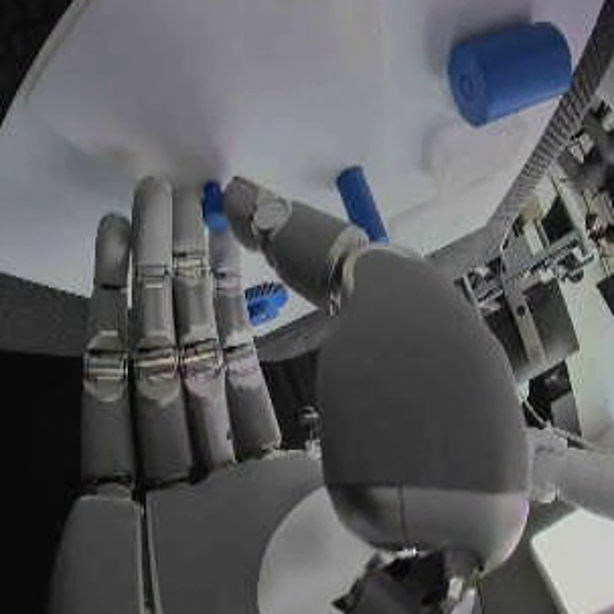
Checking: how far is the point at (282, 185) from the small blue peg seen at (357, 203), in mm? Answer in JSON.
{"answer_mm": 38}
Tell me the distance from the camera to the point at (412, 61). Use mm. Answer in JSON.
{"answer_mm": 97}
